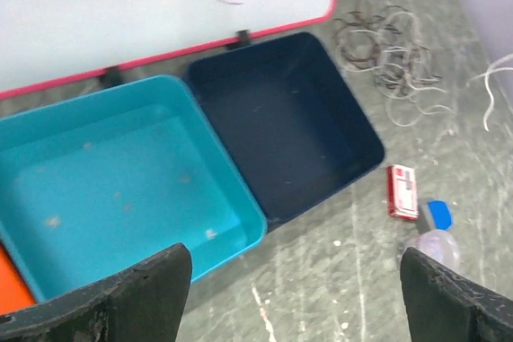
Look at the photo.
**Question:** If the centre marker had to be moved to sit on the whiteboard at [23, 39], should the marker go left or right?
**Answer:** Left.

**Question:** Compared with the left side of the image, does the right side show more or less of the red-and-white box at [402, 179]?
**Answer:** More.

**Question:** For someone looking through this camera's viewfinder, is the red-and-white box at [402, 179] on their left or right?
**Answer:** Right.

